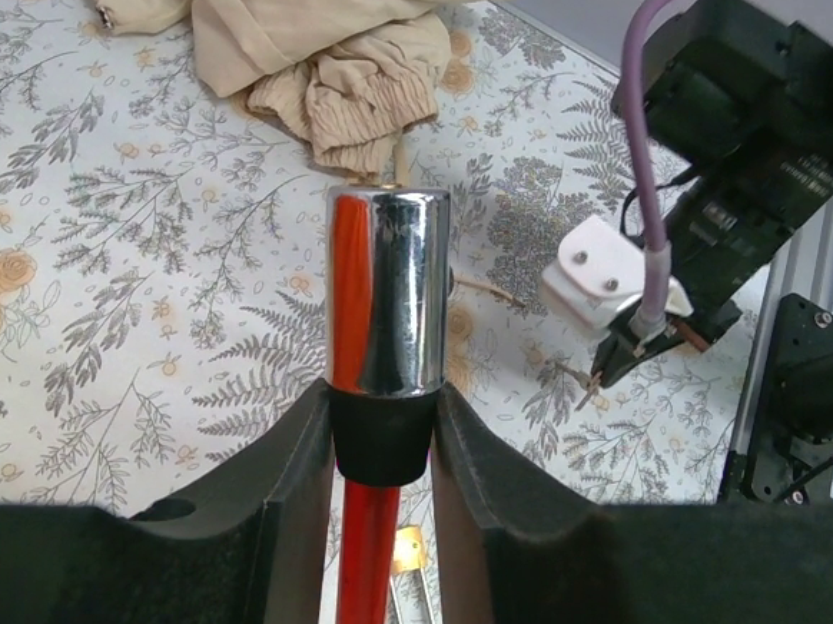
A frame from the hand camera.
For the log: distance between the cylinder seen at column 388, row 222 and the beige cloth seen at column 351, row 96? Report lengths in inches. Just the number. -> 15.6
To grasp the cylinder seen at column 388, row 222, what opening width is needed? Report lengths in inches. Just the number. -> 0.9
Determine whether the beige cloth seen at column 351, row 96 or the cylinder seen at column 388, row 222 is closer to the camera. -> cylinder
